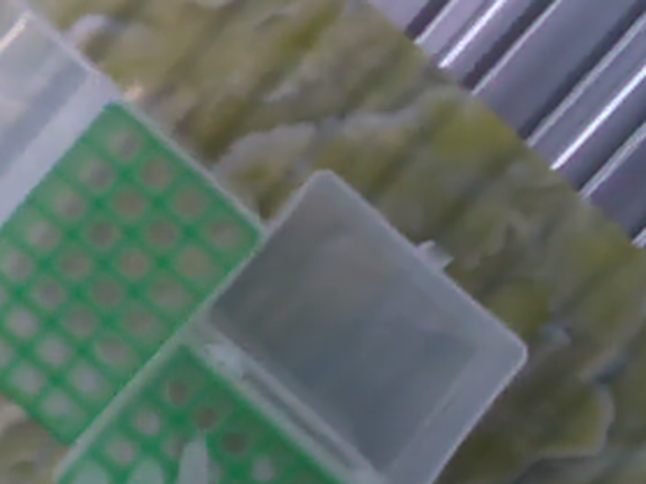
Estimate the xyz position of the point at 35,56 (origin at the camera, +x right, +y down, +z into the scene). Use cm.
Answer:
(-15.0, -9.8, 53.8)

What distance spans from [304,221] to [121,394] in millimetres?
168

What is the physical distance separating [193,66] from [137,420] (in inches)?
7.98

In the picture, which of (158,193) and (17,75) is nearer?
(158,193)

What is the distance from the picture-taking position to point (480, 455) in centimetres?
59.1

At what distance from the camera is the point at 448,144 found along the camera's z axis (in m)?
0.56

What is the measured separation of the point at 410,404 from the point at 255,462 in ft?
0.52

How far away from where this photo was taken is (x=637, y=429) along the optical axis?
23.42 inches

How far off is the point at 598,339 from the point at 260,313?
0.599 ft

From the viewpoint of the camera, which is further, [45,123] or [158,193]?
[45,123]

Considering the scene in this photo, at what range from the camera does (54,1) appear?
536 mm

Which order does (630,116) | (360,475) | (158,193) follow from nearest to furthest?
(158,193) → (360,475) → (630,116)

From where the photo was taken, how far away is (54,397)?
0.43 meters

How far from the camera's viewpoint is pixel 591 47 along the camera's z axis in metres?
0.57

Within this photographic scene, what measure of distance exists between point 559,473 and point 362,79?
0.24 metres

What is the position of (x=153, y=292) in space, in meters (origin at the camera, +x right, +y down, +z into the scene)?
(-0.070, 0.021, 0.428)

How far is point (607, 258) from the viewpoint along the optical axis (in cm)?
57.9

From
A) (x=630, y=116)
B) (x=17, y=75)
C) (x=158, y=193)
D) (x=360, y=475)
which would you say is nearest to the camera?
(x=158, y=193)

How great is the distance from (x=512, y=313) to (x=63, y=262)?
26.3cm

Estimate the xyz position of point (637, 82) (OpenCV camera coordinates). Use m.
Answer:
(0.162, -0.083, 0.570)

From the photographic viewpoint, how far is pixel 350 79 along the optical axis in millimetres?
554

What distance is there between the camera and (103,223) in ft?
1.38

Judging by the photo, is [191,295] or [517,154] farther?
[517,154]
